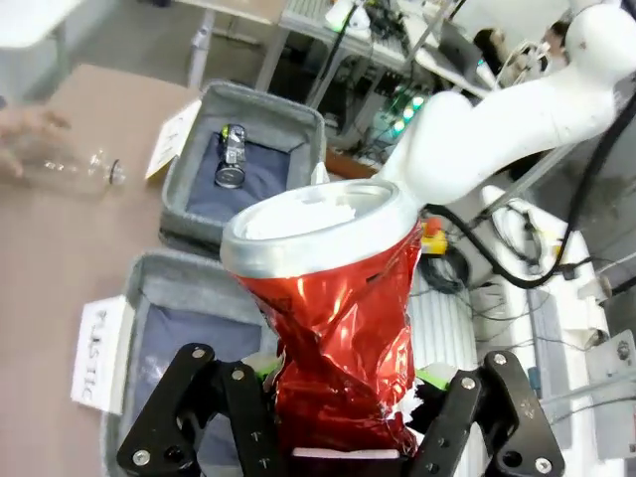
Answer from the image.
**Question:** The spot at pixel 396,230 is less than 200 mm from camera, true?
**Answer:** Yep

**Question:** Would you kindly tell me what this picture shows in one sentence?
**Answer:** A robot gripper holds a crushed red can near two grey bins in a cluttered workspace, while a hand is by a clear bottle on the left.

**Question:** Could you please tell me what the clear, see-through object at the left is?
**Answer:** A plastic bottle

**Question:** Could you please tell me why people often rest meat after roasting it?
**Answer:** Resting helps the meat keep more of its juices when it is carved.

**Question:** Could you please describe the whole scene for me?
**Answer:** A black gripper is holding a crumpled red can above a brown table, with a white robot arm behind it. Two grey fabric bins sit on the table, one holding a black can and the other next to a sign reading "PLASTIC". A hand is near a clear plastic bottle on the left, and the background is cluttered with cables and equipment.

